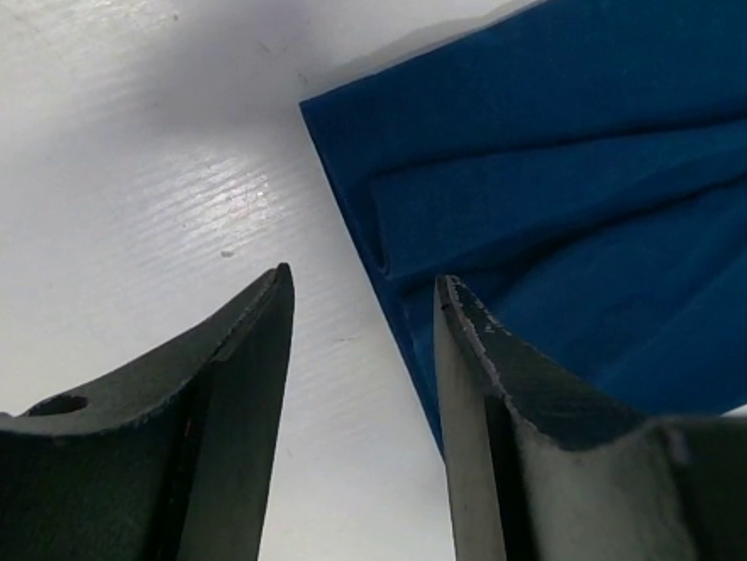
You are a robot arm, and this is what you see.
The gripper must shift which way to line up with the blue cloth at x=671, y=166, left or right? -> right
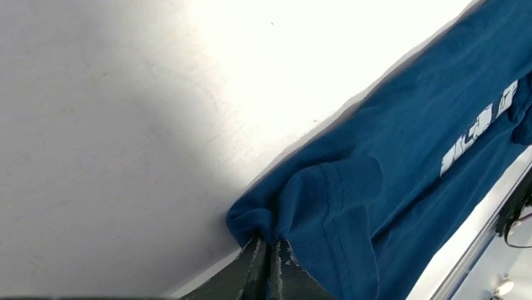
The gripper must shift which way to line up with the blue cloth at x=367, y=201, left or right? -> right
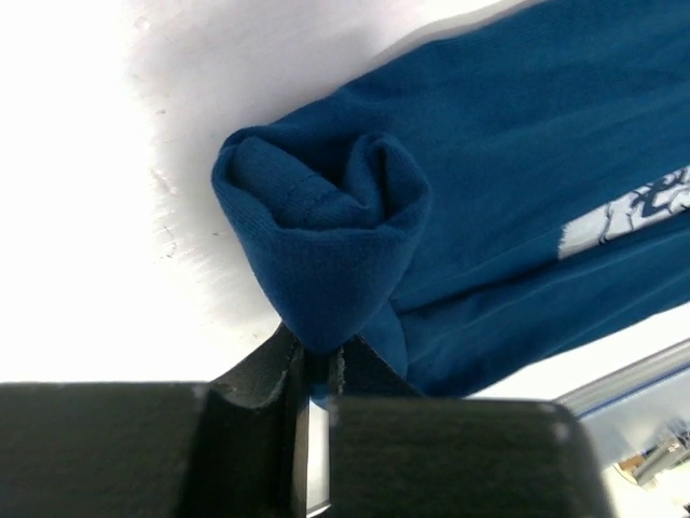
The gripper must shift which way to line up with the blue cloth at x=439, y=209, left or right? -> right
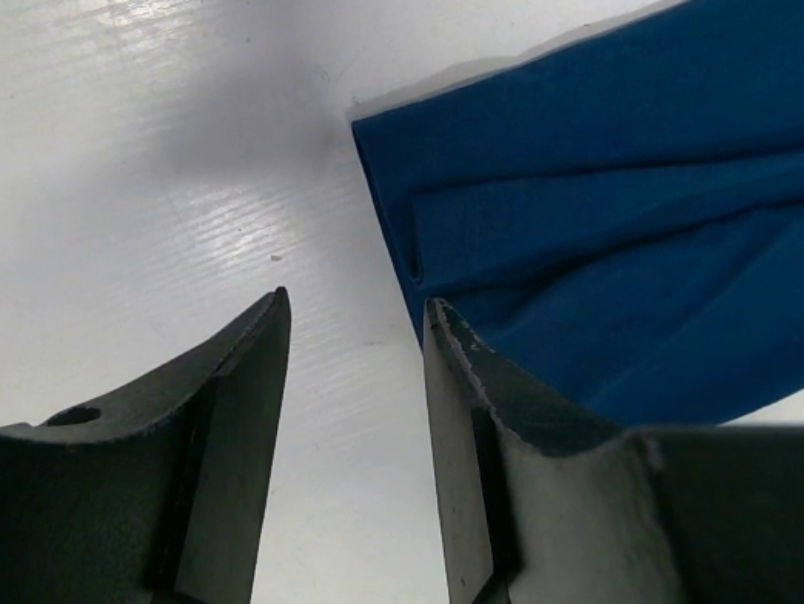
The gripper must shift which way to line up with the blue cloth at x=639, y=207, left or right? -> right
